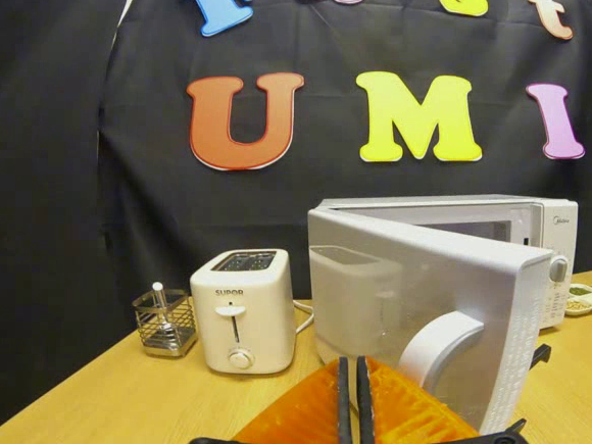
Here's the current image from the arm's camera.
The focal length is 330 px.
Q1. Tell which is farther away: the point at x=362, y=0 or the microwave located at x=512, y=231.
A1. The point at x=362, y=0.

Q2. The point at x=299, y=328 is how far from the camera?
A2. About 0.523 m.

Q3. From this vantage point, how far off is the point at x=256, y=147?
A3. About 0.757 m.

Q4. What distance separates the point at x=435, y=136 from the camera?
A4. About 0.750 m.

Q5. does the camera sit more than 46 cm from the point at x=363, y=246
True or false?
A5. False.

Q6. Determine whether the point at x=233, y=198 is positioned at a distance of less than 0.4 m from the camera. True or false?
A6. False.

